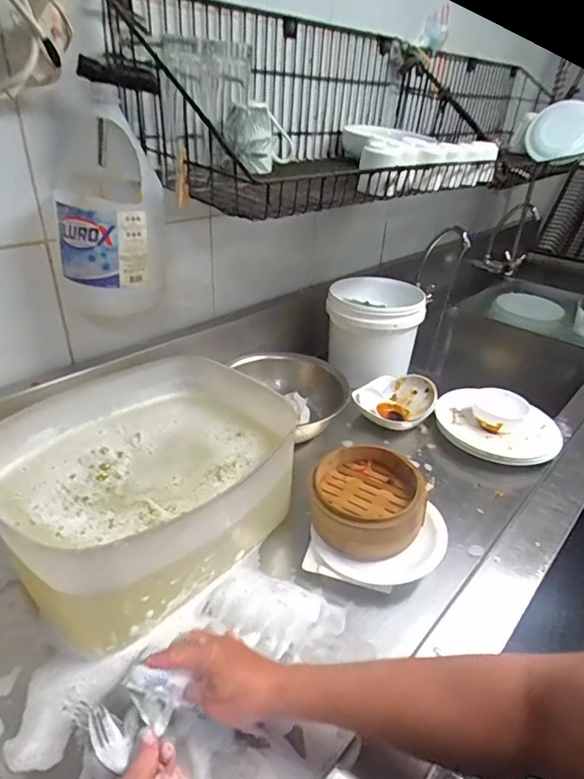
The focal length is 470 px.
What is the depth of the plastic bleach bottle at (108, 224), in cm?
65.0
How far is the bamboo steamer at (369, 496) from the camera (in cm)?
68.4
